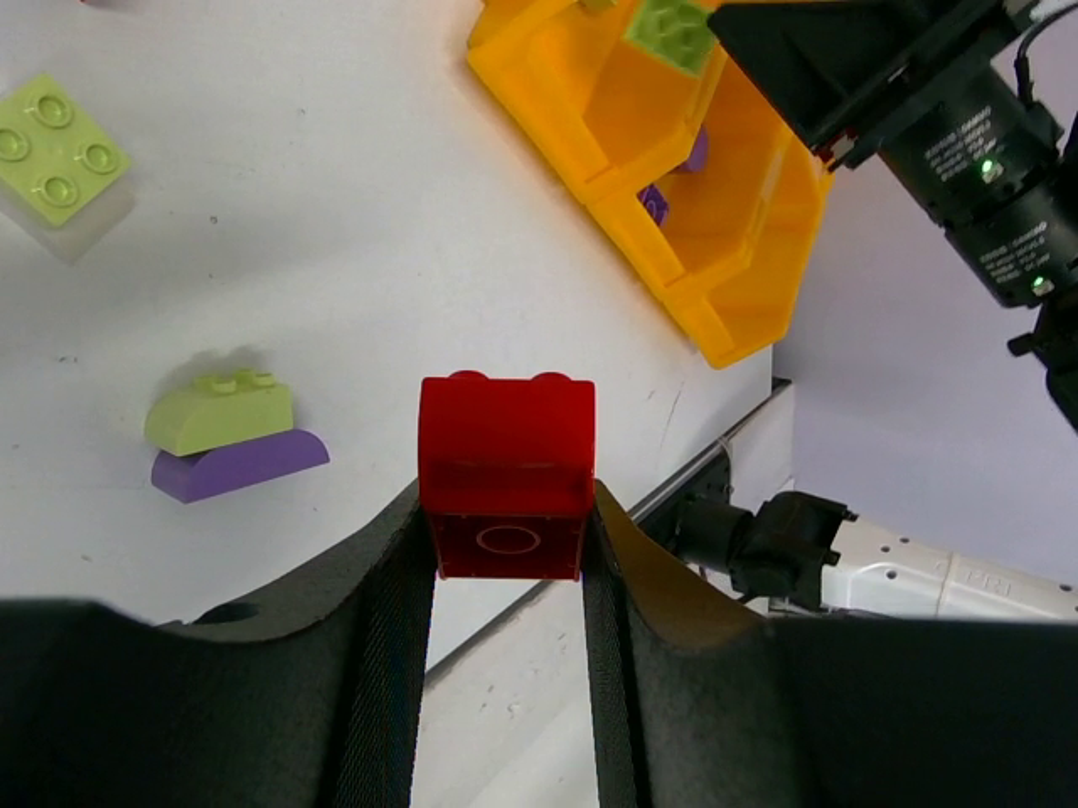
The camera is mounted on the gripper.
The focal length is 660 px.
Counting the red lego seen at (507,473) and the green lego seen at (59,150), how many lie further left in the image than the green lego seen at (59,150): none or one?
none

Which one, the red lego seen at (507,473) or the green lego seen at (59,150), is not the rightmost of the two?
the green lego

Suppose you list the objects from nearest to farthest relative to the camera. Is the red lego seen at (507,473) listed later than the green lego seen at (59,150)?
no

